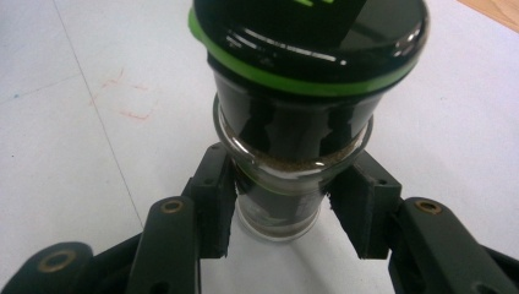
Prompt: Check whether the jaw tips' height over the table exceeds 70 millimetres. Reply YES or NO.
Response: NO

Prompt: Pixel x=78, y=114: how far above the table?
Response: 0 millimetres

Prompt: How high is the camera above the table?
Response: 133 millimetres

